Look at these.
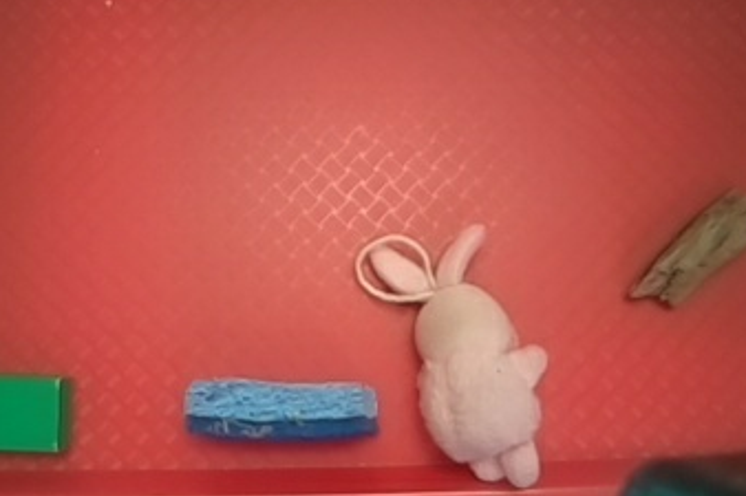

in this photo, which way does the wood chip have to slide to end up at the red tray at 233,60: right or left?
left
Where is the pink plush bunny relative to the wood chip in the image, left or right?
left
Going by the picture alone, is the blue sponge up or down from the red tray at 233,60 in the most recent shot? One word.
down
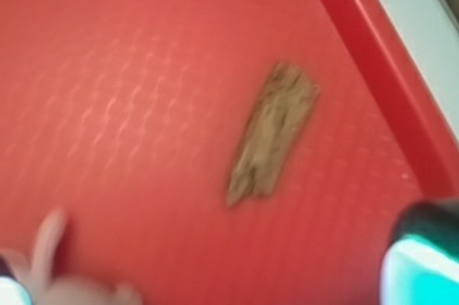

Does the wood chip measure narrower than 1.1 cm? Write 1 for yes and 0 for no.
0
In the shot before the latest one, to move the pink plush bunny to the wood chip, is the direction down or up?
up
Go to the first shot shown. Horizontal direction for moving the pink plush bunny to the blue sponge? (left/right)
left
